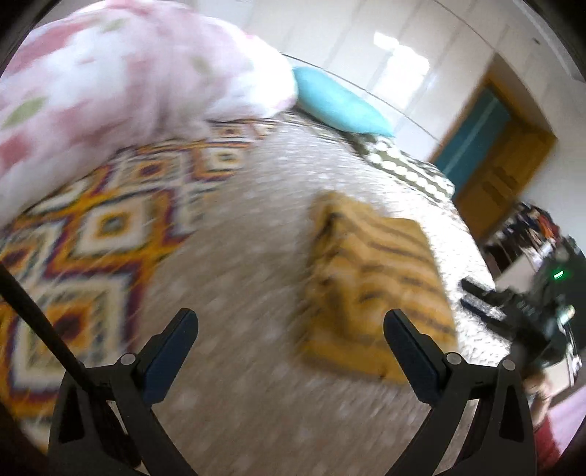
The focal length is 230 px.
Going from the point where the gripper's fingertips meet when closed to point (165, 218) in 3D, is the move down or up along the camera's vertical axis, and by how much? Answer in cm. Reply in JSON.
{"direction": "up", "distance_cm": 6.5}

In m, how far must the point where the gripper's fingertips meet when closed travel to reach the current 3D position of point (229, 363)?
0.08

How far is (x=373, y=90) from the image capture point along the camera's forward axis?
1.61 m

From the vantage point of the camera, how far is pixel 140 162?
269 mm

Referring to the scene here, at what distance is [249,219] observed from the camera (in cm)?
27.5

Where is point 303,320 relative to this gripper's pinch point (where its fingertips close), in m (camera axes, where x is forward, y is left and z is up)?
(0.085, -0.012, -0.040)

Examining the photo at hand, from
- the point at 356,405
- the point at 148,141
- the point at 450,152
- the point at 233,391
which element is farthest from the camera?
the point at 450,152

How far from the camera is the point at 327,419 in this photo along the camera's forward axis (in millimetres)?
151

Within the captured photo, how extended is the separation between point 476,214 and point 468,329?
2906 millimetres

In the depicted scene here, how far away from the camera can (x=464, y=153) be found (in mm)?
2374

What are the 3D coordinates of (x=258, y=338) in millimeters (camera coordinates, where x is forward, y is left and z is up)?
(184, 29, -81)

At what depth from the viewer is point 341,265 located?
0.24 m

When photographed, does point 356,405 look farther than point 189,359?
Yes

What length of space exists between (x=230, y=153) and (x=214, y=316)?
12.37 inches

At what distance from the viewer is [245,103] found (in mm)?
399

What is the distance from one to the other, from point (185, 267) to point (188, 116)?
0.806 ft

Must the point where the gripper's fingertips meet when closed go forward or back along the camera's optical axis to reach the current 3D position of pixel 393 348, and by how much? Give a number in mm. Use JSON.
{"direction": "back", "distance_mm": 37}

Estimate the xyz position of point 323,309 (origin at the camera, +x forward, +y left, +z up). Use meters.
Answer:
(0.212, -0.031, -0.063)

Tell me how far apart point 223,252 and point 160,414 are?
167 millimetres

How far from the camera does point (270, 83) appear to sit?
422 mm

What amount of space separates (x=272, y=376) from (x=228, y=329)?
5.5 cm

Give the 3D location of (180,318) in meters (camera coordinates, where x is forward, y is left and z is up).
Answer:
(0.094, 0.053, -0.035)

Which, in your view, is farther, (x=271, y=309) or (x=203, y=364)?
(x=271, y=309)

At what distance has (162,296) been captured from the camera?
0.556 ft

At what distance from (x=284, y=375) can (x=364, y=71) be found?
222.9cm

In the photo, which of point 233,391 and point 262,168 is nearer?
point 233,391

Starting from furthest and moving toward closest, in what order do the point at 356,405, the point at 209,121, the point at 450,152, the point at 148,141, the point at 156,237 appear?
the point at 450,152 > the point at 209,121 > the point at 148,141 > the point at 156,237 > the point at 356,405
